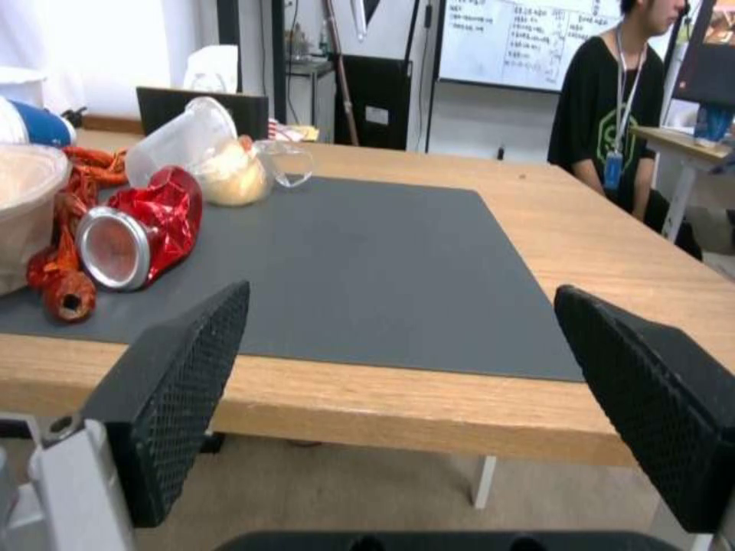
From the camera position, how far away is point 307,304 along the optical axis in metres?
0.315

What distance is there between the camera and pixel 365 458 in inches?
45.79

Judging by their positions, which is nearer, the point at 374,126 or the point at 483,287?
the point at 483,287

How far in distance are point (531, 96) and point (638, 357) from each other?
3.053 metres

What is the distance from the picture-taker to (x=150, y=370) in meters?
0.076

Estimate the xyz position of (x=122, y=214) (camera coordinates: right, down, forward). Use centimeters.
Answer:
(-19.9, -3.5, 29.3)

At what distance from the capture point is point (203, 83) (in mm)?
740

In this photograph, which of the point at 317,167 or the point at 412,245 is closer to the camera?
the point at 412,245

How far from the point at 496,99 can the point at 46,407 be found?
2.955 metres

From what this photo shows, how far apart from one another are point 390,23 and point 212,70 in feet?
6.858

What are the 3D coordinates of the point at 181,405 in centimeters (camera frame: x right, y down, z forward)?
(-4.1, 2.1, 7.9)

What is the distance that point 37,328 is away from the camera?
0.266 m

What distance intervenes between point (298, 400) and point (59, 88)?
930 mm

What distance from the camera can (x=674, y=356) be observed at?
0.264 feet

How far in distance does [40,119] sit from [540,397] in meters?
0.679

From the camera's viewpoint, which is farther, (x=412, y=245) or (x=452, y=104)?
(x=452, y=104)

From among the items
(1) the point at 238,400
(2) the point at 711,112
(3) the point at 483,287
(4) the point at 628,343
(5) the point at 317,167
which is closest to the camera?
(4) the point at 628,343

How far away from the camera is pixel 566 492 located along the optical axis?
3.614ft

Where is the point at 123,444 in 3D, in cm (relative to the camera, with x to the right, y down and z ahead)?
(-4.4, 2.3, 6.5)

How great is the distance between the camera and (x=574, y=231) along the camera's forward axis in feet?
1.626

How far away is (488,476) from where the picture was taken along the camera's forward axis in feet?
3.310

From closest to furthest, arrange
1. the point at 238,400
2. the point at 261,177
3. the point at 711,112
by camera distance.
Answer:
the point at 238,400 → the point at 261,177 → the point at 711,112

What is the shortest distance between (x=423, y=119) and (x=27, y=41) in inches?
90.87
